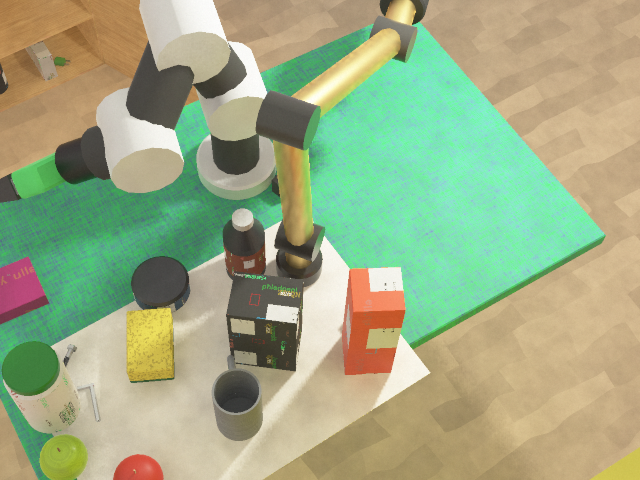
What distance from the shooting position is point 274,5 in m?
2.846

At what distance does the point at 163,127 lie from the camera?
1.273 m

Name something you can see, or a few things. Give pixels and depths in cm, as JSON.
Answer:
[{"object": "mug", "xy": [236, 399], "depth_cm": 136.6}, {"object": "bottle", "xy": [244, 244], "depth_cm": 137.7}]

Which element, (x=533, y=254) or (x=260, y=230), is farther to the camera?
(x=533, y=254)

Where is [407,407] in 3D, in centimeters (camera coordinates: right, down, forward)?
(20.0, 38.3, 221.5)

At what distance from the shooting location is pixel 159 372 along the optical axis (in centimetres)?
135.6

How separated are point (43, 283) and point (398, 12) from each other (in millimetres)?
665

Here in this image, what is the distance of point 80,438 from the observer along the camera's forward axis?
4.378ft

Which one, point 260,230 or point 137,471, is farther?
point 260,230

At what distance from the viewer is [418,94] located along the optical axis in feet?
5.473

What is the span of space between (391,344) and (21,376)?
483mm

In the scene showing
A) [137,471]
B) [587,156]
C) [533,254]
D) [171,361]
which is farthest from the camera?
[587,156]

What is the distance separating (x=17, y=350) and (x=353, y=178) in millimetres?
604

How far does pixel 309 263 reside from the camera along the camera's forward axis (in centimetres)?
144.2

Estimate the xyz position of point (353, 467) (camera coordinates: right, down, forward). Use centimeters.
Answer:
(7.4, 50.3, 213.9)

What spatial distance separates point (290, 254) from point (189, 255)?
17.5cm

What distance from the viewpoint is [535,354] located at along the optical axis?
229.3 centimetres

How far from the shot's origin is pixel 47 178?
1315 millimetres
